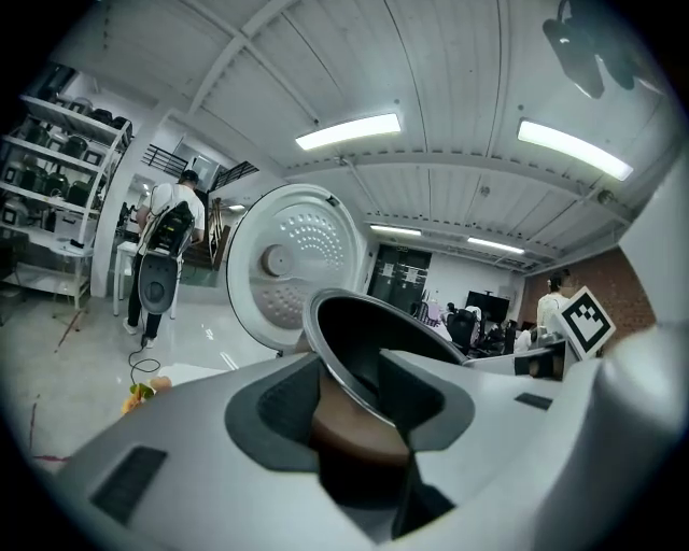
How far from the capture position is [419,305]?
2.00m

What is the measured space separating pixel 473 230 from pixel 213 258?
6344 mm

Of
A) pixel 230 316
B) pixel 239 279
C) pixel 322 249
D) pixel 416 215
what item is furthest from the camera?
pixel 416 215

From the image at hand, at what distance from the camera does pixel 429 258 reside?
15.499ft

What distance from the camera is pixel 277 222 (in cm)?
19.6

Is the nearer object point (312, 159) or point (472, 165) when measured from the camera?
point (472, 165)

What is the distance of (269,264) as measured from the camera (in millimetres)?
191

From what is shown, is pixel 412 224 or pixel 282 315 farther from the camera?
pixel 412 224

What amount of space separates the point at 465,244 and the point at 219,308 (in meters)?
5.49

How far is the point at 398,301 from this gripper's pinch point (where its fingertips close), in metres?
5.24

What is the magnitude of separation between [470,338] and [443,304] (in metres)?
2.58

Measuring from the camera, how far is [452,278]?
169.79 inches

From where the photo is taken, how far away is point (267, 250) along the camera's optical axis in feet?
0.62

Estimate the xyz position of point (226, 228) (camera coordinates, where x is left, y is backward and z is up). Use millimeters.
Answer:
(3258, -3646, 1196)

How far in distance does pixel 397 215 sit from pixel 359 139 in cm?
222.0

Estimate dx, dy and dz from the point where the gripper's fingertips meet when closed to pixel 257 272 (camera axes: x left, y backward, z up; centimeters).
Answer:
(12.1, -7.6, 5.4)

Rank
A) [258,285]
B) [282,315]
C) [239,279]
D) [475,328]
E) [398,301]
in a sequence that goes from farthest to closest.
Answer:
1. [398,301]
2. [475,328]
3. [282,315]
4. [258,285]
5. [239,279]

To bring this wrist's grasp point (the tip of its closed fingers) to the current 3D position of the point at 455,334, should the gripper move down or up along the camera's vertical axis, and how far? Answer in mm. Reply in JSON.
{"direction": "down", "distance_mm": 788}

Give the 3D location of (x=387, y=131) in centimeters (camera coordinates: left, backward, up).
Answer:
(-33.7, -115.5, 126.5)

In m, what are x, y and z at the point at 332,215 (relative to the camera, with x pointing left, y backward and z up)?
(0.030, -0.277, 0.102)

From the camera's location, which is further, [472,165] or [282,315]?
[472,165]

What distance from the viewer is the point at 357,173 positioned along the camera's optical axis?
2.50 metres

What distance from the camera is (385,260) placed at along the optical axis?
5340 millimetres

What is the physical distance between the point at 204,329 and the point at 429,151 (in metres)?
3.59

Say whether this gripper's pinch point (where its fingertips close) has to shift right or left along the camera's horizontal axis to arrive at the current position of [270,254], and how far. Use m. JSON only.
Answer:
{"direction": "left", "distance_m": 0.106}

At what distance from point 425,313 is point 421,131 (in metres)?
2.16

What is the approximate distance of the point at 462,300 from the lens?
13.502 ft
